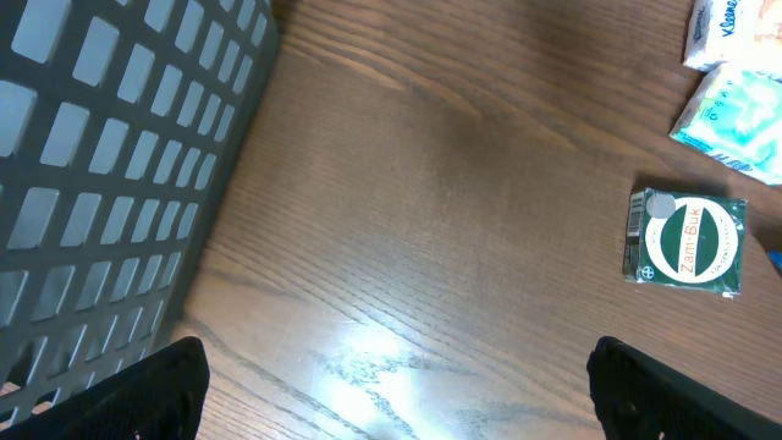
| TCP correction for the teal packet @ (728, 124) | 21.6 centimeters right, 1.7 centimeters up. |
| the green Zam-Buk box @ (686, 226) fingertip range | 25.2 centimeters. |
| the teal packet @ (728, 124) forward offset from the fingertips along the tool axis | 18.4 centimeters. |
